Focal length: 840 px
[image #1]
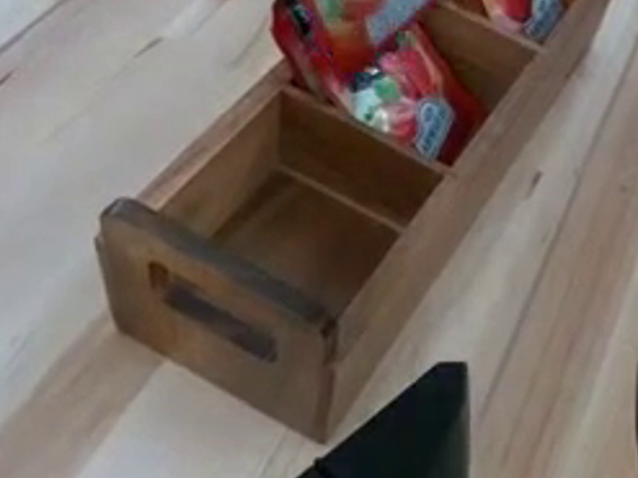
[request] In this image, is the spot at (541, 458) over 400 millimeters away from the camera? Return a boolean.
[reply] false
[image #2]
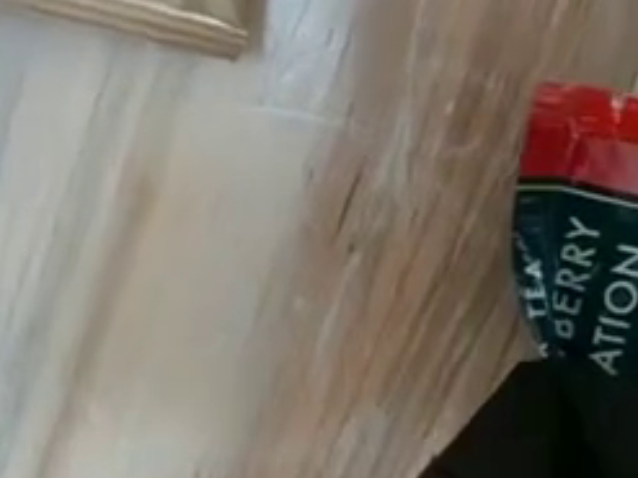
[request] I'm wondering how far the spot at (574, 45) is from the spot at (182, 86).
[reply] 47 millimeters
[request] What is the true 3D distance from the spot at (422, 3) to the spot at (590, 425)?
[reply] 51 millimeters
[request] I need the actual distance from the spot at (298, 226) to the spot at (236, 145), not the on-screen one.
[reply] 12 millimeters
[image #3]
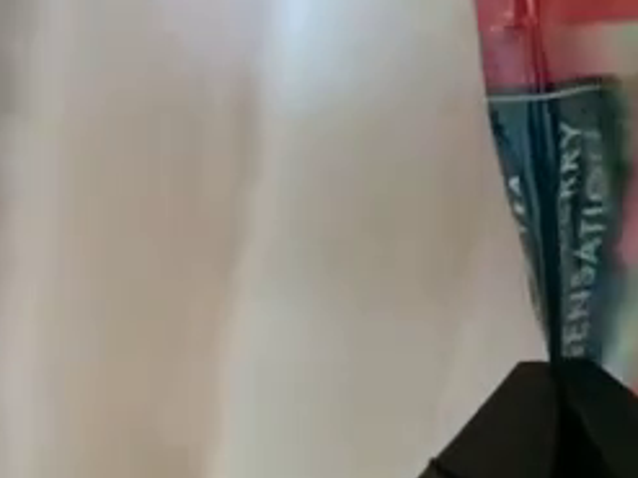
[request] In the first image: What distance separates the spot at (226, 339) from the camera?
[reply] 250 millimeters
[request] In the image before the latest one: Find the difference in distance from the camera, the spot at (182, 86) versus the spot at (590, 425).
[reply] 24 millimeters
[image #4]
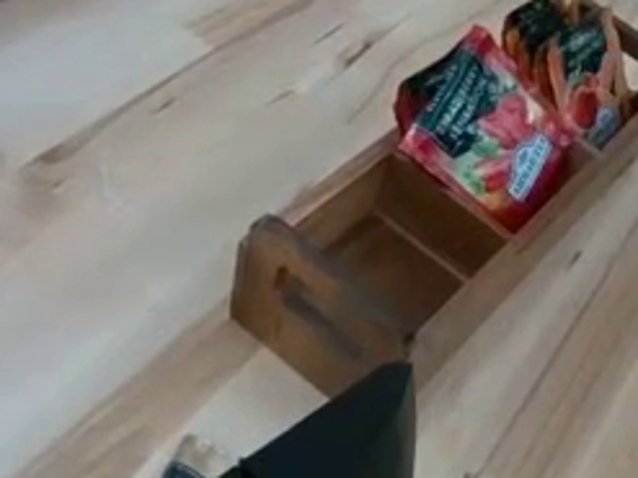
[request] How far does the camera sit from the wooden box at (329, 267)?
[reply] 292 millimeters
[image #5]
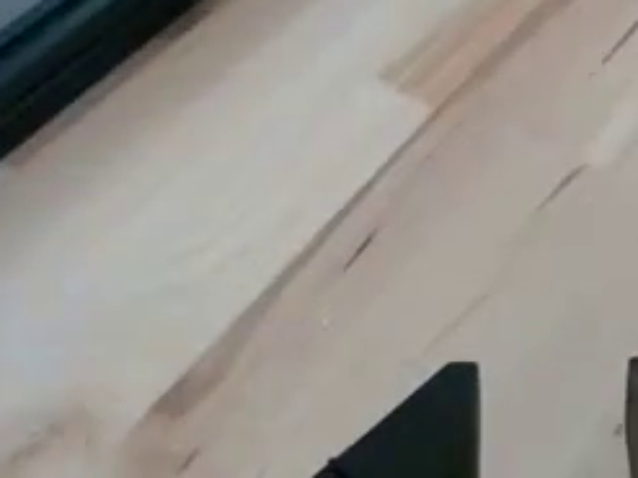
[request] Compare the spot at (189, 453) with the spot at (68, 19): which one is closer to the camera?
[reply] the spot at (189, 453)
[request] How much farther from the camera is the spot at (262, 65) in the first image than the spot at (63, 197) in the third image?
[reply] 198 millimeters
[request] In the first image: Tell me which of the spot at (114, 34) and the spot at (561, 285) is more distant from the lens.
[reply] the spot at (114, 34)
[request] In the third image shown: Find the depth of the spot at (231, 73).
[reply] 154 millimeters
